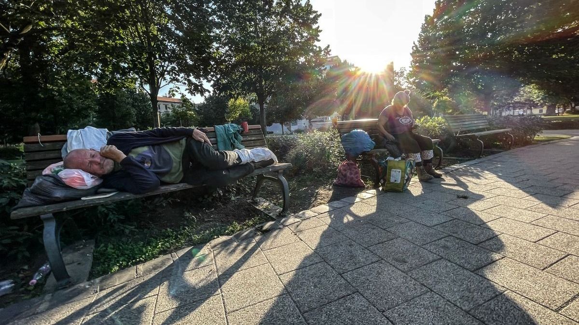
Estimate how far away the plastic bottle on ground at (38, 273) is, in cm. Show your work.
Opposite edges: (28, 284), (50, 265)
Real size ≈ 25.9 cm
Size in pixels = √((50 − 28)² + (284 − 265)²) = 29 px
Focal length ≈ 260 px
Depth = focal length × real size / size in pixels = 260 × 25.9 / 29 = 232.2 cm
